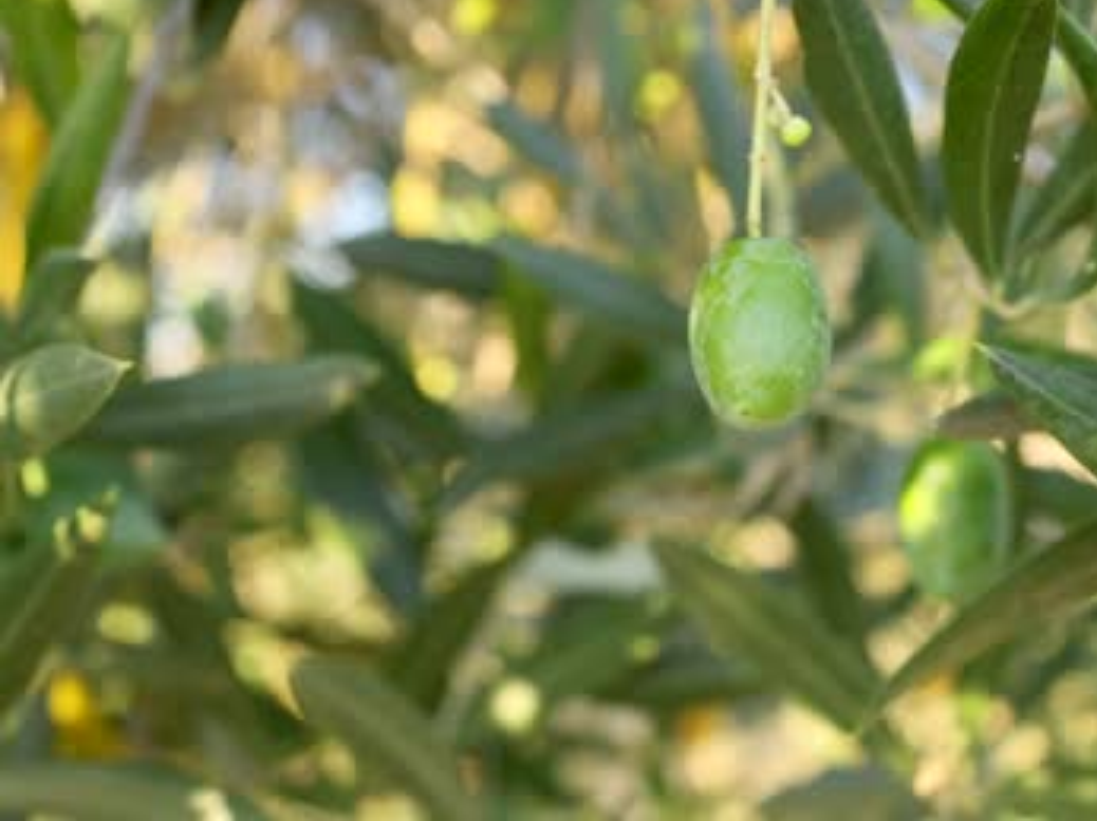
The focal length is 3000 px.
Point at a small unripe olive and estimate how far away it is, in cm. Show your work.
Location: (759, 331)
Opposite edges: (759, 239), (759, 426)
Apparent size = 426 − 239 = 187 px
Physical size ≈ 2.2 cm
Distance from the camera = focal length × physical size ÷ apparent size = 3000 × 2.2 ÷ 187 = 35.3 cm
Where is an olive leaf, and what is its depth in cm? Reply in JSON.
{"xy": [1041, 594], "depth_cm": 37.4}
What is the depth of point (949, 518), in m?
0.433
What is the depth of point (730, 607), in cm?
49.5
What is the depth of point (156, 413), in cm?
45.9
